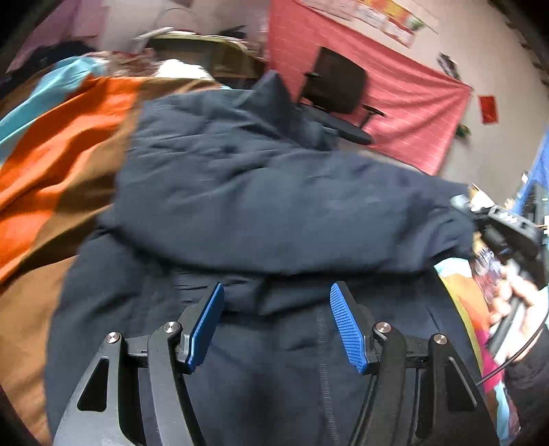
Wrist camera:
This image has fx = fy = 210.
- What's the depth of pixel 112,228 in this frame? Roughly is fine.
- 7 inches.
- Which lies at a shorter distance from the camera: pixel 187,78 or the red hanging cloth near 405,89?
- Pixel 187,78.
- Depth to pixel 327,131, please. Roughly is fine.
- 17 inches.
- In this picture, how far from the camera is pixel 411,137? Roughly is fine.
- 59 inches.
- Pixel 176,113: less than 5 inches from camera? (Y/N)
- N.
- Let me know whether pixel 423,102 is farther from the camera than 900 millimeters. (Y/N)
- Y.
